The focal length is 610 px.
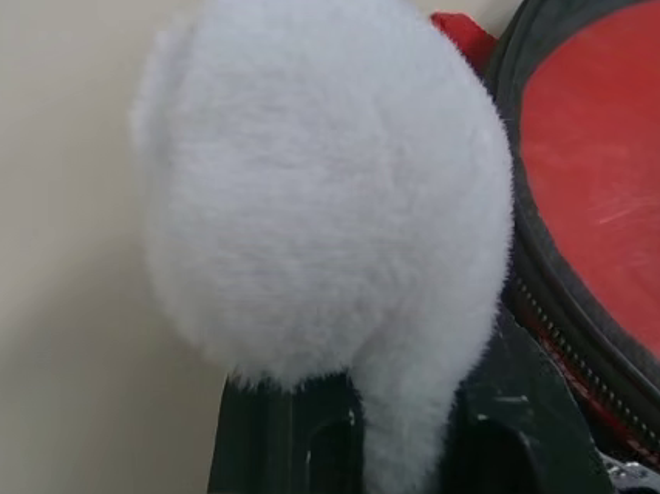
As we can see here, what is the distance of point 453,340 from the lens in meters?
0.062

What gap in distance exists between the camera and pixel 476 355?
65 mm

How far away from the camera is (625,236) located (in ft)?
0.436

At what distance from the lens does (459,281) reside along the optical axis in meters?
0.061

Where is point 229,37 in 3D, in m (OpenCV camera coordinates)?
(-0.010, -0.021, 0.059)

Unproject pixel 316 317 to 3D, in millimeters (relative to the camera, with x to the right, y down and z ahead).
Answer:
(-1, 7, 58)

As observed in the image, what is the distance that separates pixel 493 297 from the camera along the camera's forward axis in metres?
0.065

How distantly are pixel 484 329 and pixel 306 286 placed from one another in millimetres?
21

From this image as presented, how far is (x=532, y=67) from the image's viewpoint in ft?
0.508

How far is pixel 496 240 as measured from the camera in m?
0.063

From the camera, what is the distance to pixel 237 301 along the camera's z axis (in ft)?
0.187

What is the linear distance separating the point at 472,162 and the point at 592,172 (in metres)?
0.096

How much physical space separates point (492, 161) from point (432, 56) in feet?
0.041

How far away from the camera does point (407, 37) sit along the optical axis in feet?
0.203

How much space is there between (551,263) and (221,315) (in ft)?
0.273

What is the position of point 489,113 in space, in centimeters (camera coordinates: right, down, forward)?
(1.7, -1.4, 6.4)

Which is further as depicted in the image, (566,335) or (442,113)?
(566,335)

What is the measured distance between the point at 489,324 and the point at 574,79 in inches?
4.46

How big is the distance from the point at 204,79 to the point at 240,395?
3.2cm

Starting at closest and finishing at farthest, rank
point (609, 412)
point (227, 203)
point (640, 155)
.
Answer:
1. point (227, 203)
2. point (609, 412)
3. point (640, 155)

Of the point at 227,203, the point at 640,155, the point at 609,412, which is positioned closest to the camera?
the point at 227,203

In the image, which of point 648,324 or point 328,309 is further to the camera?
point 648,324

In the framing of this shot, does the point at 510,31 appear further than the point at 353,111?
Yes
